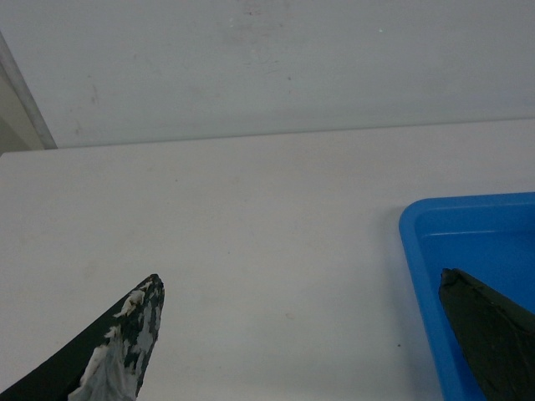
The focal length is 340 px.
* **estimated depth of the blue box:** 319 mm
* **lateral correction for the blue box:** Right 190 mm
